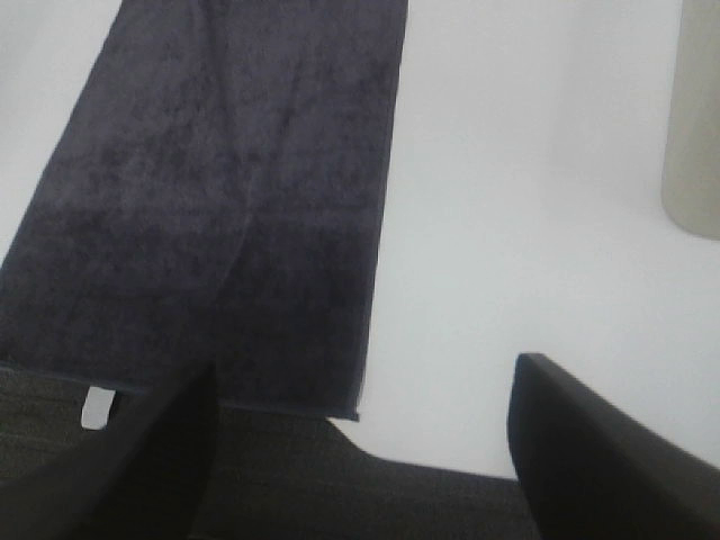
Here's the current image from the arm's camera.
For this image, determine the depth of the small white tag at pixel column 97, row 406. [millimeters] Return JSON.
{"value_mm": 403}
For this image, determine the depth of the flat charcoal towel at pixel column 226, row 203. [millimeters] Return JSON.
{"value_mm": 455}
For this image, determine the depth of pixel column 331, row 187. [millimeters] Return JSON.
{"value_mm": 448}
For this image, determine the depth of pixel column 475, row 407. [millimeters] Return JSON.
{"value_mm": 377}
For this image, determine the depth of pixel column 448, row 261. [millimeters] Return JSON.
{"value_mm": 419}
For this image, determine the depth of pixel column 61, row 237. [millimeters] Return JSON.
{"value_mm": 459}
